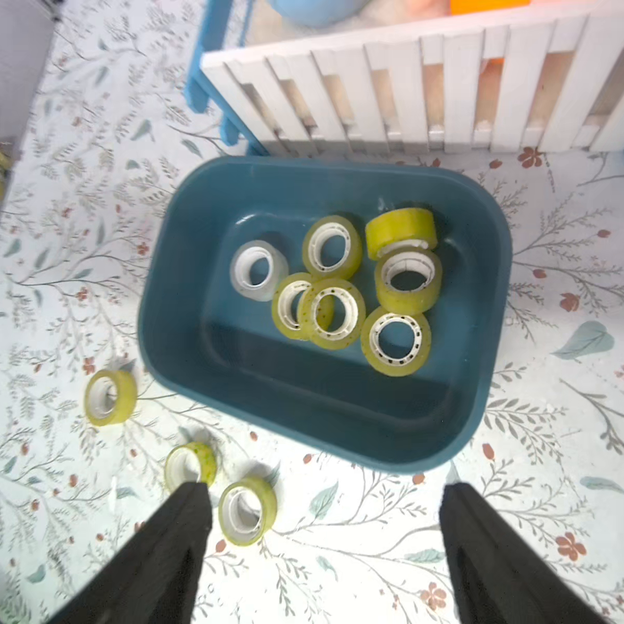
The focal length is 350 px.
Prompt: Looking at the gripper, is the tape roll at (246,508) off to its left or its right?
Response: left

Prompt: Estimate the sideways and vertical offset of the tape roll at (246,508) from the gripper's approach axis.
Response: left by 64 millimetres, then down by 175 millimetres

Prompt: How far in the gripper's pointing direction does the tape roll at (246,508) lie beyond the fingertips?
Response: 122 millimetres

